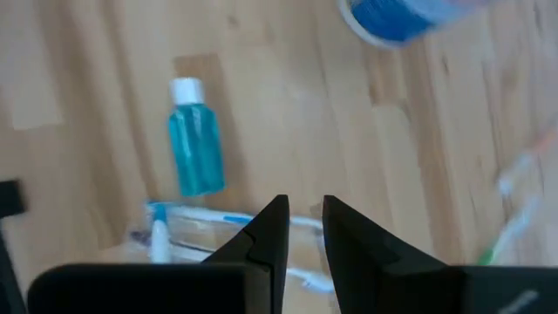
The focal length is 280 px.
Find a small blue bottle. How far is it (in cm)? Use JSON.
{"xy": [193, 120], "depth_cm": 21.8}
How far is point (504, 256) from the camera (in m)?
0.335
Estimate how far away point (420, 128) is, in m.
0.300
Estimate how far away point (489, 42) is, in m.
0.325
